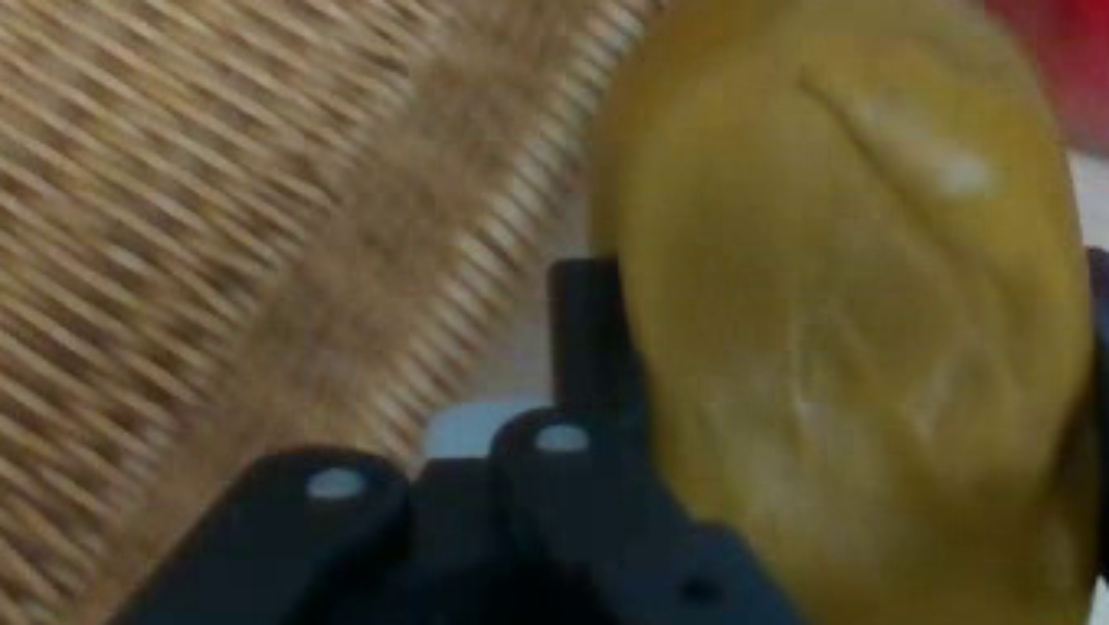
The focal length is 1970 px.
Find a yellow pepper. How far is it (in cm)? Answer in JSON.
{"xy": [855, 276], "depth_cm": 16.8}
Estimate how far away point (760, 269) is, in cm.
17.0
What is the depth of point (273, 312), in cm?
30.5
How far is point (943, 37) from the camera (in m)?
0.181
